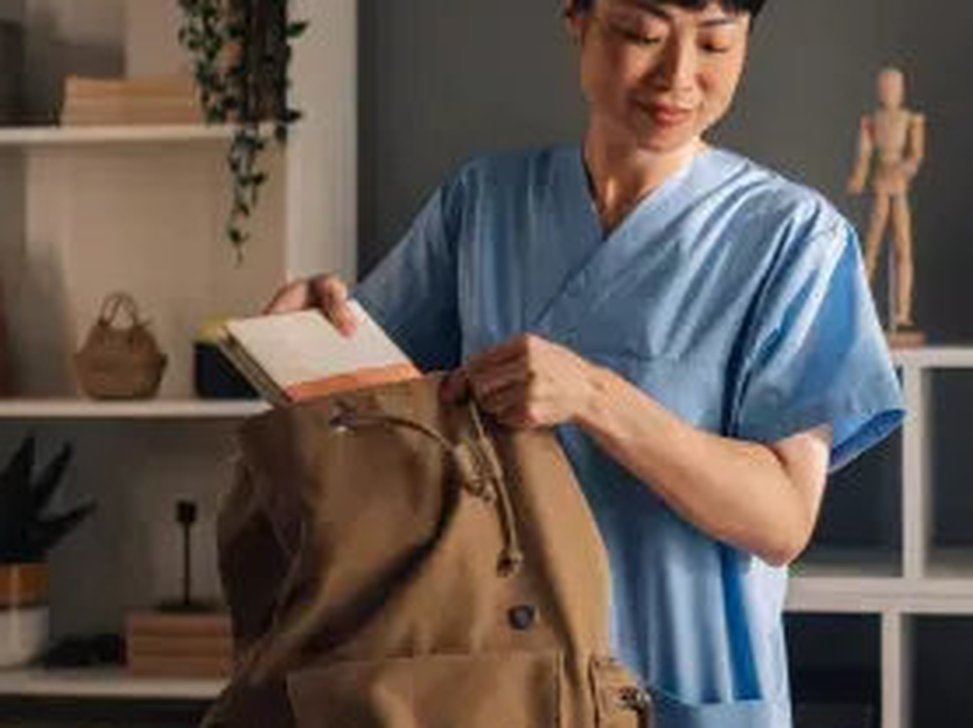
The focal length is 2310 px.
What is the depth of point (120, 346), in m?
3.318
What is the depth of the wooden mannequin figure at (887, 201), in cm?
317.6
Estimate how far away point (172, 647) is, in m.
3.299
